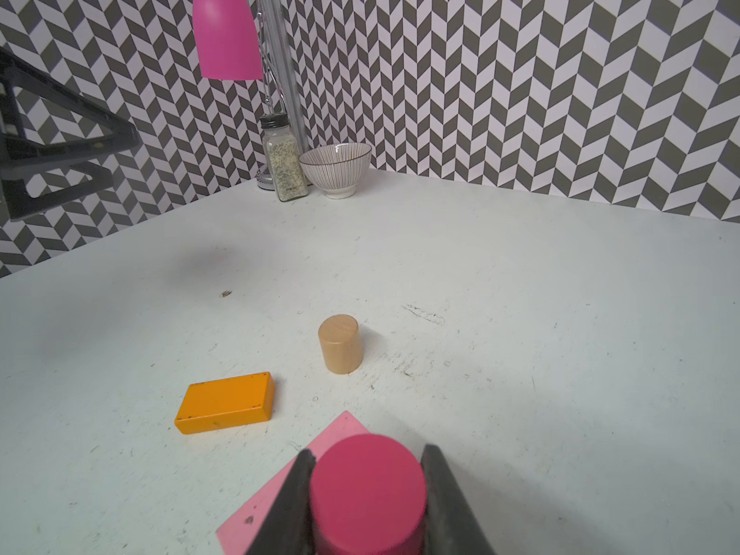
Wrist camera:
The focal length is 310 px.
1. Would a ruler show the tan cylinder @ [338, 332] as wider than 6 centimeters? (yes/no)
No.
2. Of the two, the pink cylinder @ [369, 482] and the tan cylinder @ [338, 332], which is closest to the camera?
The pink cylinder.
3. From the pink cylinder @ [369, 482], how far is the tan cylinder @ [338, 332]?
14.3 centimeters.
